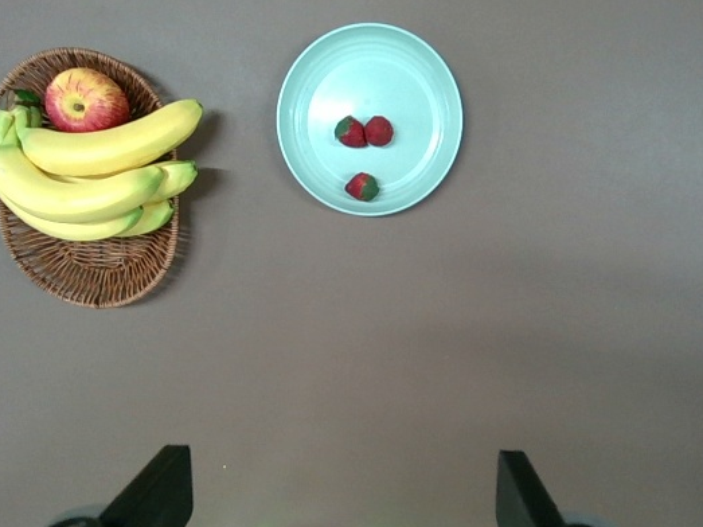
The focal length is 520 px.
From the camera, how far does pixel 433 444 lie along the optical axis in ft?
2.133

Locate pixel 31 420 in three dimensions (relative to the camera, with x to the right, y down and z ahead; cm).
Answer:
(-41.3, 20.3, 68.3)

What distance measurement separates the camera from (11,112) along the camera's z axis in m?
0.539

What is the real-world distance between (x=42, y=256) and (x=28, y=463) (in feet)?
0.961

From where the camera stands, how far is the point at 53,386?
0.672 m

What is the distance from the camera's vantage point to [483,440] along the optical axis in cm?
64.4

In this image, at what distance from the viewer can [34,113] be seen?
1.781 feet

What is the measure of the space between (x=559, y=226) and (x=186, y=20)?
0.470 meters

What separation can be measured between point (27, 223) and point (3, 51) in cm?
20.4

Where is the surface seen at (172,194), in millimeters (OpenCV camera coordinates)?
(-186, -72, 555)

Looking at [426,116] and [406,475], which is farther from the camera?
[406,475]

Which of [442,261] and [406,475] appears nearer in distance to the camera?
[442,261]

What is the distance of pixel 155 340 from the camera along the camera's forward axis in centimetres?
65.0

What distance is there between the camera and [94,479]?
0.695 meters

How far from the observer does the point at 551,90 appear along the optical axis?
56.2 centimetres

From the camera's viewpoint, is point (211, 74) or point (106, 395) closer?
point (211, 74)

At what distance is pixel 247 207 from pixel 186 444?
12.59 inches

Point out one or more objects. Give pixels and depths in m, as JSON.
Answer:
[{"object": "plate", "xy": [321, 67], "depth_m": 0.568}]
